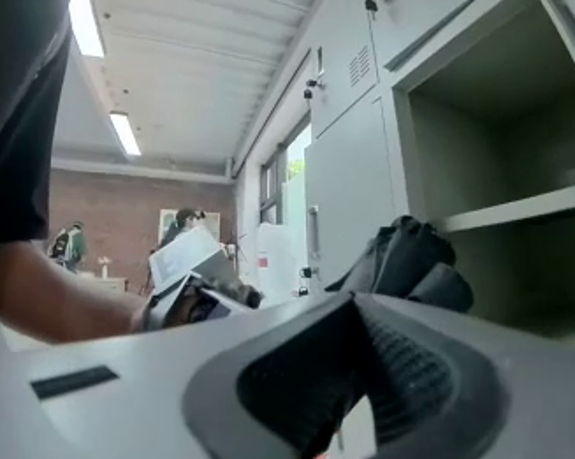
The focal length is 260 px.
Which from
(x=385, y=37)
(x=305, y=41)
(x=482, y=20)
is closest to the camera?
(x=482, y=20)

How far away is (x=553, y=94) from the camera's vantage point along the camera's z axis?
308 millimetres

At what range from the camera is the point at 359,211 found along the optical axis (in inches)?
17.36

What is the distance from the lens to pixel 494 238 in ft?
1.315

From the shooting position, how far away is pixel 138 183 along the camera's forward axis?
4711mm

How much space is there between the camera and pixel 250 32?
1.983 m

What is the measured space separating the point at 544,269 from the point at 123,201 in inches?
215.41

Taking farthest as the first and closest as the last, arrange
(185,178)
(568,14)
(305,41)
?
1. (185,178)
2. (305,41)
3. (568,14)

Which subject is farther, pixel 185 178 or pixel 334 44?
pixel 185 178

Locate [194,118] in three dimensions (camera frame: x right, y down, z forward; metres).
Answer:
(-1.302, -1.408, 3.420)

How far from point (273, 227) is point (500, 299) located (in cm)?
156.7

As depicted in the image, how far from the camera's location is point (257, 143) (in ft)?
11.885

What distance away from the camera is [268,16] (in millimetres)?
1802

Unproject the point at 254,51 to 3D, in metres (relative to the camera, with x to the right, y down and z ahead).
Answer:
(-0.406, -1.646, 2.230)

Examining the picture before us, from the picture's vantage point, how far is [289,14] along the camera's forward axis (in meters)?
1.769

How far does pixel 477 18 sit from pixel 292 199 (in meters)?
3.023

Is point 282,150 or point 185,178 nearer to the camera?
point 282,150

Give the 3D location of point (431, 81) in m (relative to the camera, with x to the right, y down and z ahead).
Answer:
(0.224, -0.234, 0.336)

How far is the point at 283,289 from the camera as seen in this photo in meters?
1.829

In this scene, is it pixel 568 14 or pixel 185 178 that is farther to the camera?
pixel 185 178

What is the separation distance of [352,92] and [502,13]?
321 millimetres

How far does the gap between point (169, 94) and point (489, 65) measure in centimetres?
338.3

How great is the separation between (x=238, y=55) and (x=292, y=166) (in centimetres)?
145.5
